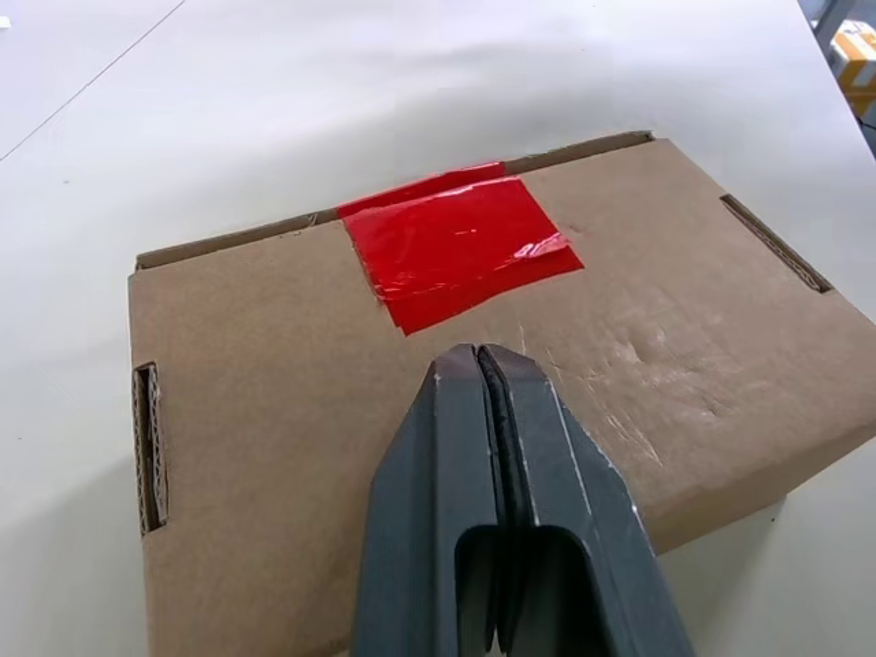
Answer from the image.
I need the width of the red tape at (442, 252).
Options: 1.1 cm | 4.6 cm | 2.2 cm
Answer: 4.6 cm
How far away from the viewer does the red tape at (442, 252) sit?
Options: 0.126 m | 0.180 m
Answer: 0.126 m
